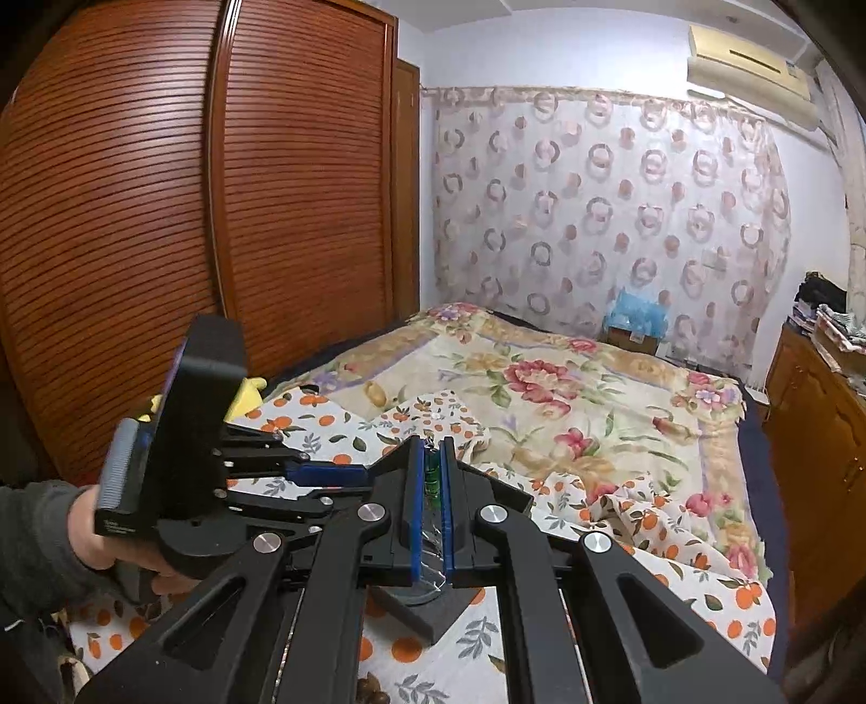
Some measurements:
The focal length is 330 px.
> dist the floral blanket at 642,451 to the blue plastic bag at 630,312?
122.7 cm
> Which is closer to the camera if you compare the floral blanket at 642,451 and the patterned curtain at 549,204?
The floral blanket
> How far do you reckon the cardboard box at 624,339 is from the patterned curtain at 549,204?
89.4 cm
